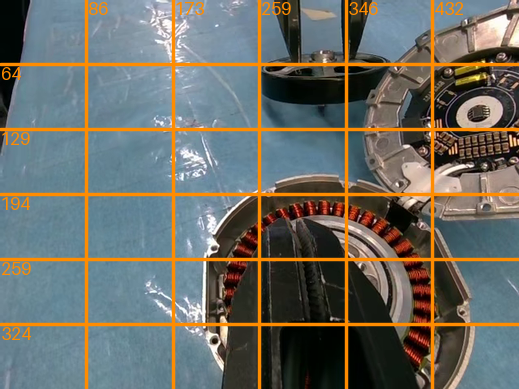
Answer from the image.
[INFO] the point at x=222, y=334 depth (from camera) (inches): 4
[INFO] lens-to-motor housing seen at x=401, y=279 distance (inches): 5
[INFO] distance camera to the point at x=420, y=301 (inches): 5
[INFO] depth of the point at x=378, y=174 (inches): 6
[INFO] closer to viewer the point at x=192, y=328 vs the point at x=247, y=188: point at x=192, y=328
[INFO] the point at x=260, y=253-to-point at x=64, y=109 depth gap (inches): 7
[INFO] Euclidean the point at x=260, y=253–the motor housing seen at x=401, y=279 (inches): 3
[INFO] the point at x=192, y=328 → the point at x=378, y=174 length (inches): 4
